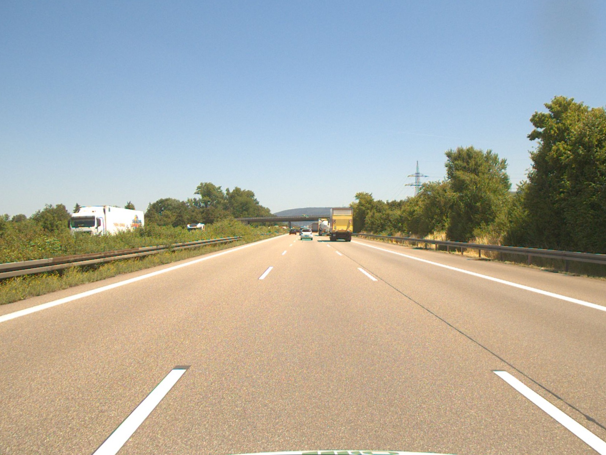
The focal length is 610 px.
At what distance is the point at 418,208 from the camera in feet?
233

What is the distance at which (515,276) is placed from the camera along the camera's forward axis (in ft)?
64.7

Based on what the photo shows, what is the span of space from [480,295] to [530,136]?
784 inches

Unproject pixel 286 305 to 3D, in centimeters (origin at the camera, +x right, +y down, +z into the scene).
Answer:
(-33, 148, 1230)

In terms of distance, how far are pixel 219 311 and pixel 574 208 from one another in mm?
22380

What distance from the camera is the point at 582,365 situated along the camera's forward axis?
22.4 ft

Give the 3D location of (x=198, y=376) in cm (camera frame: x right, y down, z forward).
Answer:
(-106, 144, 626)

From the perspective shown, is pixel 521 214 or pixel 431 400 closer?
pixel 431 400

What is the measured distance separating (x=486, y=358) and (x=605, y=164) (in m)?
22.7

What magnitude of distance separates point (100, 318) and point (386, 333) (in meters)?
4.84

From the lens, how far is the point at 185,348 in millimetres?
7869

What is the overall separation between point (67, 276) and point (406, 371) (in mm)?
12540

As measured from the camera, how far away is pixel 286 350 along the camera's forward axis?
772cm

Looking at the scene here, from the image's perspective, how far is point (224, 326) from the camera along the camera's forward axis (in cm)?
964

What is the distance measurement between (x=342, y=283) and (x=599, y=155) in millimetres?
15978

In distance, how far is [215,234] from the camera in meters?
49.9

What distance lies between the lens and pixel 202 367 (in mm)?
6805

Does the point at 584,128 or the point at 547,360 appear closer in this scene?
the point at 547,360

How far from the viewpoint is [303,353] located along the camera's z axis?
7584 mm

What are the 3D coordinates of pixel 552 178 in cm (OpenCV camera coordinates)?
(1301, -245, 3156)

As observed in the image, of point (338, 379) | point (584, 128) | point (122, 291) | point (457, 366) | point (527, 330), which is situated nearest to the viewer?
point (338, 379)

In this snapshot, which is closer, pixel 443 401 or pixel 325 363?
pixel 443 401

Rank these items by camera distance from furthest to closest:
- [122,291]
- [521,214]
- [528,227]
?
[521,214], [528,227], [122,291]
